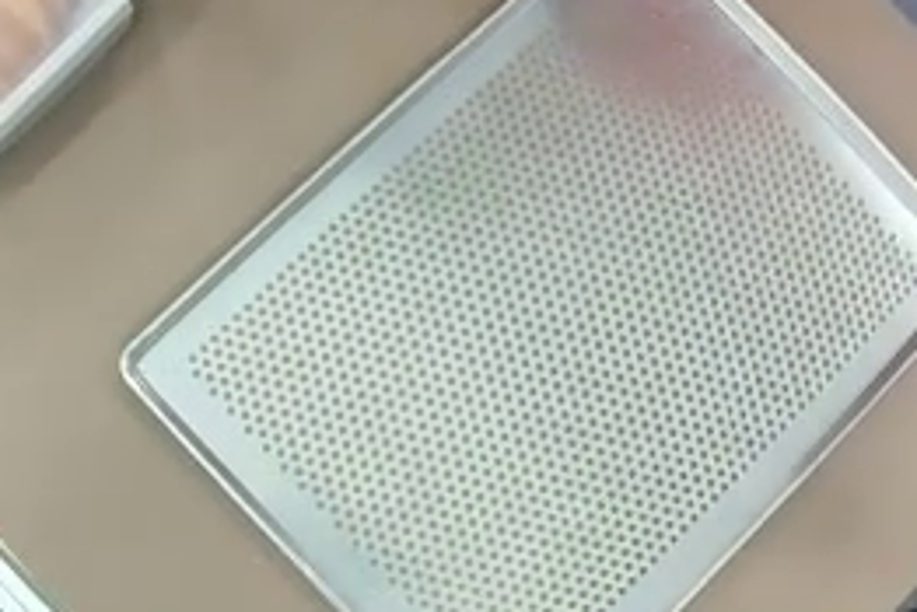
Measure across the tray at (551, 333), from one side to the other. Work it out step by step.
Physical span ≈ 30.8 cm
Opposite edges: (372, 126), (754, 530)
Apparent span = √((754 - 372)² + (530 - 126)²) = 556 px
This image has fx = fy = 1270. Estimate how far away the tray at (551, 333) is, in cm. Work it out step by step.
Depth = focal length · physical span / apparent span = 1270 · 30.8 / 556 = 70.4 cm
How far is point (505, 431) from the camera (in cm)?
67.7
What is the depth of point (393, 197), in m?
0.69
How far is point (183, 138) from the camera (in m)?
0.70
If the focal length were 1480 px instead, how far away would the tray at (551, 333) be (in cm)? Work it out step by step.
Depth = focal length · physical span / apparent span = 1480 · 30.8 / 556 = 82.0 cm
